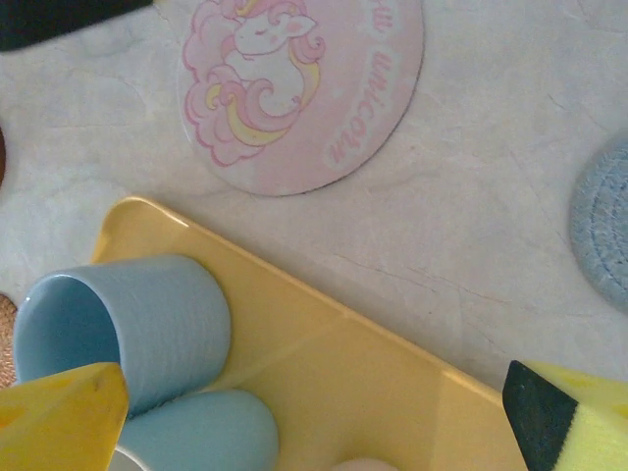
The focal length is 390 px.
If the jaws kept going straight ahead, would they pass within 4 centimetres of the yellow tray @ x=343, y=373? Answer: Nope
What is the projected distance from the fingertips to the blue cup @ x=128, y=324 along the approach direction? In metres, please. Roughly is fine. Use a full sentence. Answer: Along where the gripper points, the separation between its tips and the blue cup @ x=128, y=324 is 0.09 metres.
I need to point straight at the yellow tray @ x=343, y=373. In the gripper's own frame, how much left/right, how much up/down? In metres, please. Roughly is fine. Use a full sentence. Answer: The sideways and vertical offset from the gripper's axis to the yellow tray @ x=343, y=373 is 0.02 metres right and 0.10 metres down.
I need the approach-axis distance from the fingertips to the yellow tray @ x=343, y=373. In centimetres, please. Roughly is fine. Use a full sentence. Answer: Only counting the approach direction, the yellow tray @ x=343, y=373 is forward of the fingertip plane by 10 centimetres.
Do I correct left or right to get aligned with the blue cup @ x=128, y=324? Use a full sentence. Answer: The side of the gripper that the blue cup @ x=128, y=324 is on is the left.
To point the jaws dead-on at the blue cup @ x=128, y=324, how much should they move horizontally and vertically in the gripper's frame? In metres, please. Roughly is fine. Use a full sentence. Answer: To center the blue cup @ x=128, y=324 on the tool axis, the gripper moves 0.09 metres left and 0.05 metres down.
